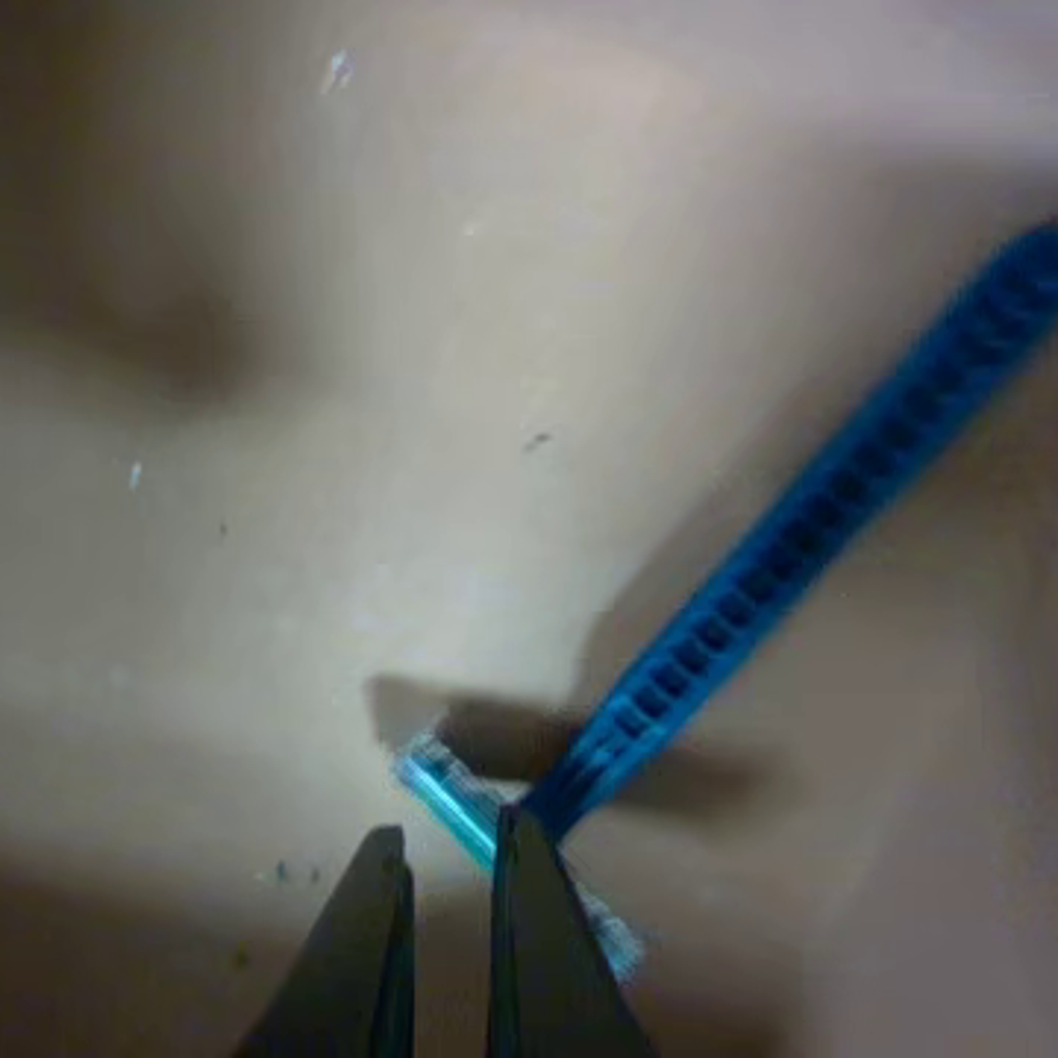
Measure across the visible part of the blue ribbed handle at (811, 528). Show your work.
Real size ≈ 1.1 cm
Opposite edges: (779, 499), (836, 551)
Apparent size = √((836 - 779)² + (551 - 499)²) = 77 px
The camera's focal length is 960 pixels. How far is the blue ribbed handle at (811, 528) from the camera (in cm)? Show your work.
Distance = focal length · real size / apparent size = 960 · 1.1 / 77 = 13.7 cm
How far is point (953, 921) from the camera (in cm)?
13.8
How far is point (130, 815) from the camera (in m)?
0.15
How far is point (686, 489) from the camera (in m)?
0.14
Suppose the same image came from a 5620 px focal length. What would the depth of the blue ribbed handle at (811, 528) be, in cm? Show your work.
Distance = focal length · real size / apparent size = 5620 · 1.1 / 77 = 80.3 cm
